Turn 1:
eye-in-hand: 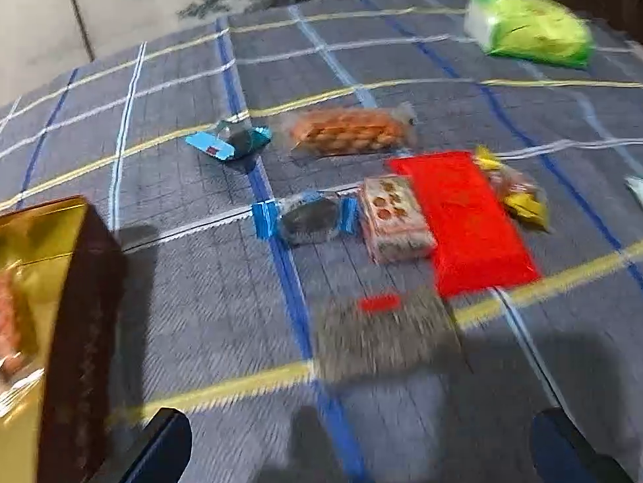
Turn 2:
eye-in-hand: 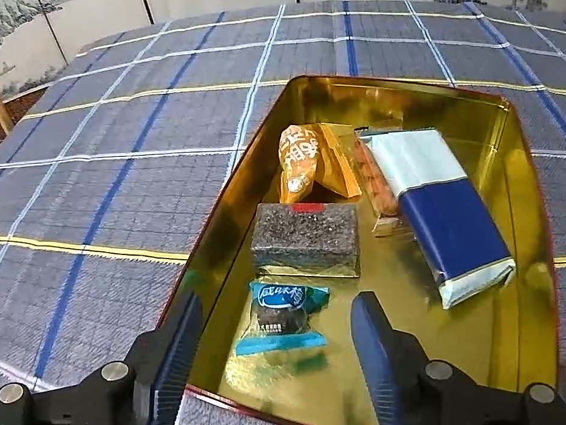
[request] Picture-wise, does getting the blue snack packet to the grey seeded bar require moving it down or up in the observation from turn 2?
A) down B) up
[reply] B
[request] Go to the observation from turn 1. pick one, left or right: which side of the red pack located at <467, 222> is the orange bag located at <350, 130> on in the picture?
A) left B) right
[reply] A
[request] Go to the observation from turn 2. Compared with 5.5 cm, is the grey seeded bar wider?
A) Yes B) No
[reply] B
